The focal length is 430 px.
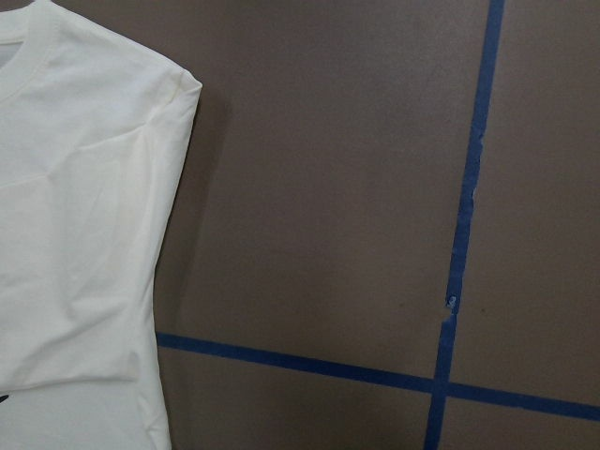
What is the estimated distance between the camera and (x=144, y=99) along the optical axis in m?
0.33

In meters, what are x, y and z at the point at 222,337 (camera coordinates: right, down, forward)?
(-0.057, 0.082, 0.313)

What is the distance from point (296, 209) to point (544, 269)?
17.5 centimetres

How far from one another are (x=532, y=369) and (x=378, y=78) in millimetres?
229

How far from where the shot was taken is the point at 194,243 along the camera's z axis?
319mm

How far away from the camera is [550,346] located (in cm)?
29.4

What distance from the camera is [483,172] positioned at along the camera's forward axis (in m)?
0.30

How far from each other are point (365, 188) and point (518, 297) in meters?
0.13

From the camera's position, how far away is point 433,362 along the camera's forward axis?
11.81 inches

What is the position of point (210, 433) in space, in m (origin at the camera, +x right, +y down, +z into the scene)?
(-0.065, 0.151, 0.311)

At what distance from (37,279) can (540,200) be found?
0.36 m

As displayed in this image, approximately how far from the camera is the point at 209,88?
323 millimetres

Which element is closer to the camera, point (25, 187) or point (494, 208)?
point (494, 208)

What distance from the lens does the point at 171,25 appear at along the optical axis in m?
0.33

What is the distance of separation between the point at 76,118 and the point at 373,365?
28.6cm

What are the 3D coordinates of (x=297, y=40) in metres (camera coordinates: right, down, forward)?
(-0.003, -0.134, 0.318)

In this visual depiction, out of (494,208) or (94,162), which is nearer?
(494,208)

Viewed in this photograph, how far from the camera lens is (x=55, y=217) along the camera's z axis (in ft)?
1.05

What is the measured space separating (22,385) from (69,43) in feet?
0.85

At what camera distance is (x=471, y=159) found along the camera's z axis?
0.30 metres
